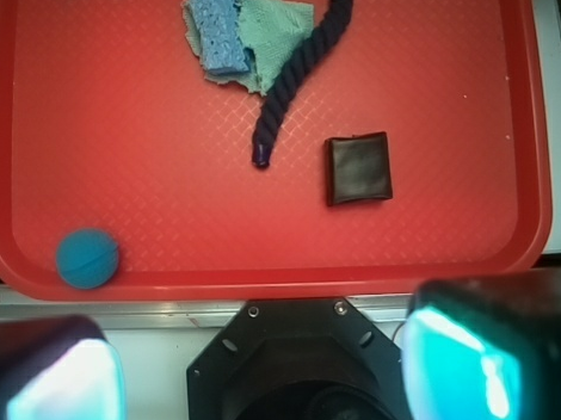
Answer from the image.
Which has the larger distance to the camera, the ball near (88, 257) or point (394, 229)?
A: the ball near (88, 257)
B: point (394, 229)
B
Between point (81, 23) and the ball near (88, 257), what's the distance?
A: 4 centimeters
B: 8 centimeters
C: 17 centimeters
C
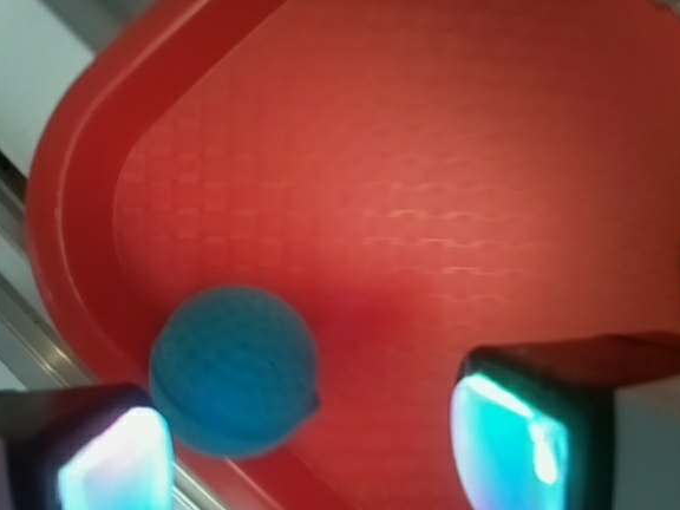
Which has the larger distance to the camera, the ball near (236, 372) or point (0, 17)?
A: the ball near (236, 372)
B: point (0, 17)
B
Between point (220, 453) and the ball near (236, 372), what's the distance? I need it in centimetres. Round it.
2 centimeters.
